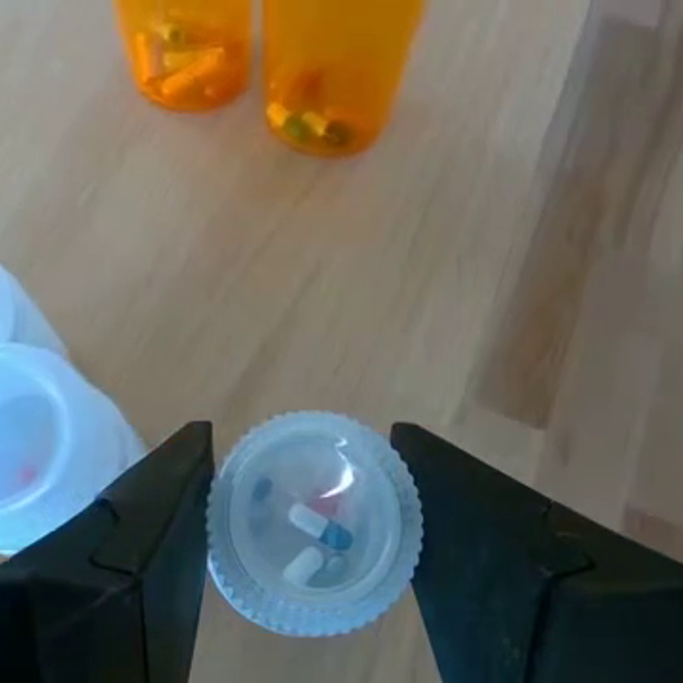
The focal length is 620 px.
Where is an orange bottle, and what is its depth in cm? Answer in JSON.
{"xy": [338, 40], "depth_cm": 15.0}
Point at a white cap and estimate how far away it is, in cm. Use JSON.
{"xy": [14, 443], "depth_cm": 9.6}
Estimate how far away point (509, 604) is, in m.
0.067
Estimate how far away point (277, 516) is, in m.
0.089
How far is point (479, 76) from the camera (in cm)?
19.6
